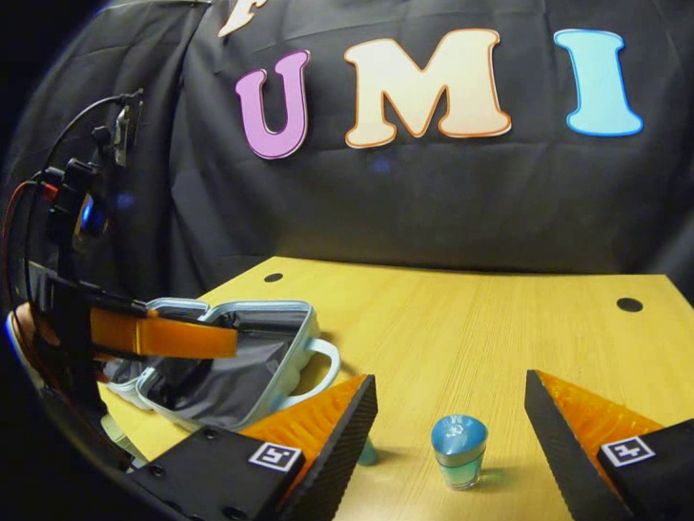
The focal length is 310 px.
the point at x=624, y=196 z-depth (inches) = 17
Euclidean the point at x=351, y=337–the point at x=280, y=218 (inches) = 19
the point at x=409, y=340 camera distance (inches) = 19
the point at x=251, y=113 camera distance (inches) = 31
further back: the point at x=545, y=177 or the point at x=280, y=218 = point at x=280, y=218
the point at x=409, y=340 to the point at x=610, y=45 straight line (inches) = 33
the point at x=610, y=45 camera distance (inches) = 12
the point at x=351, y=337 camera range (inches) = 21
